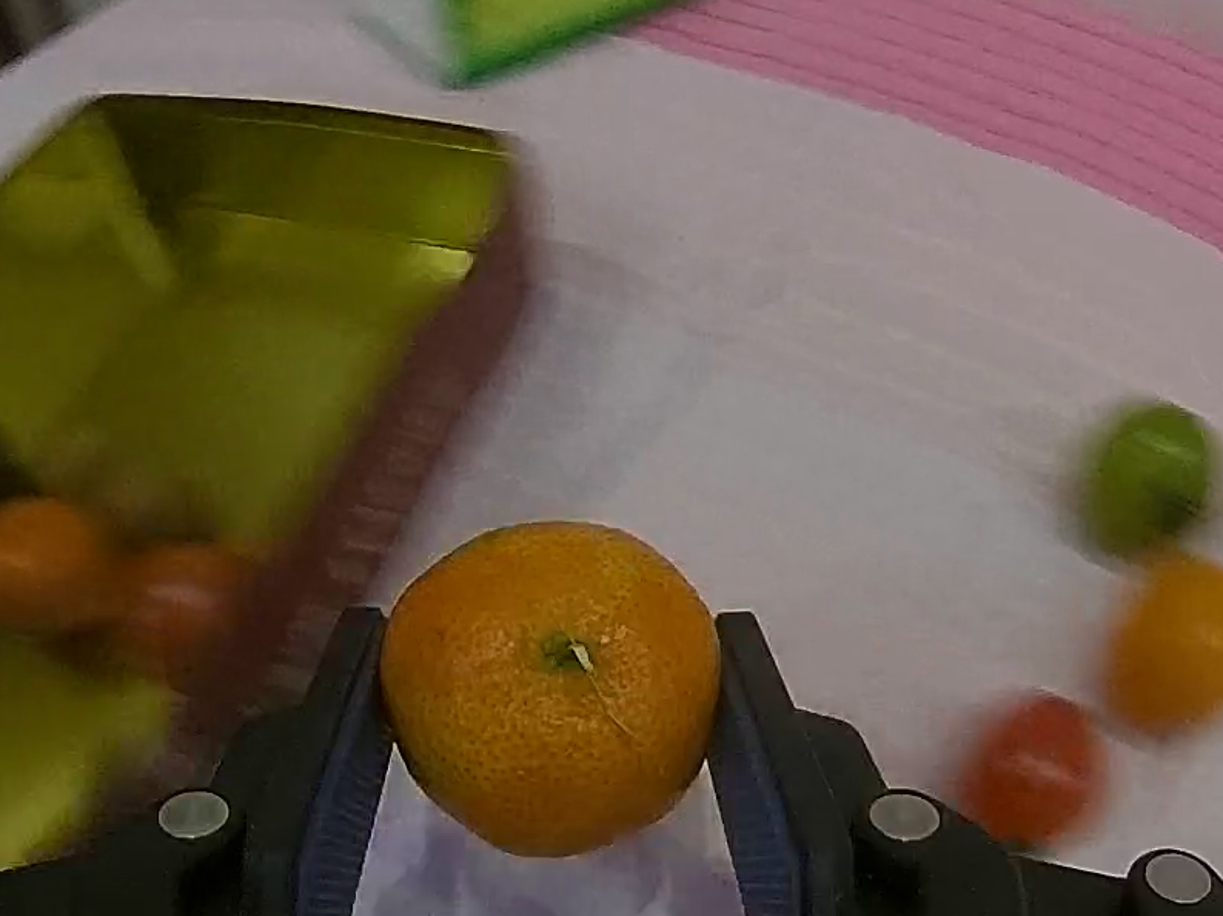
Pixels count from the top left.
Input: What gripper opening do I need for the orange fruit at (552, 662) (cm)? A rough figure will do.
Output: 4
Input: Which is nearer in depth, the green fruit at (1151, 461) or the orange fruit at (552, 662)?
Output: orange fruit
